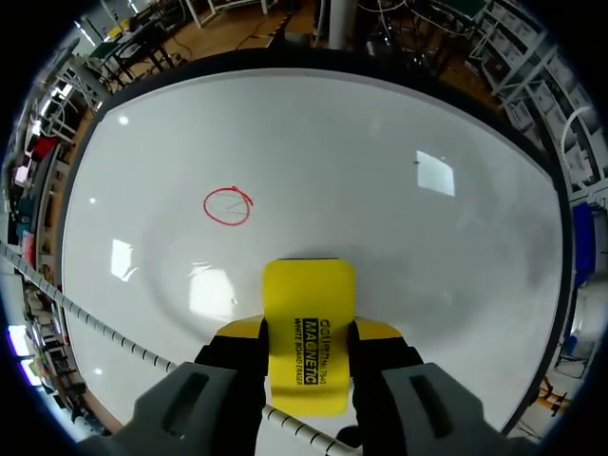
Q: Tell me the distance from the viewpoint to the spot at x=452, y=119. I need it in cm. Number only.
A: 14.7
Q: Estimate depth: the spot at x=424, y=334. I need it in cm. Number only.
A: 12.1
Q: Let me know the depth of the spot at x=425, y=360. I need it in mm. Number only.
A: 118
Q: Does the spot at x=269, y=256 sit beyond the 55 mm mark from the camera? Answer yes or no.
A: yes
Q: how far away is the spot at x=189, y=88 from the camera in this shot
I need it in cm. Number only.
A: 16.3
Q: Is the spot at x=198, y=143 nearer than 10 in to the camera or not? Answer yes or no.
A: yes
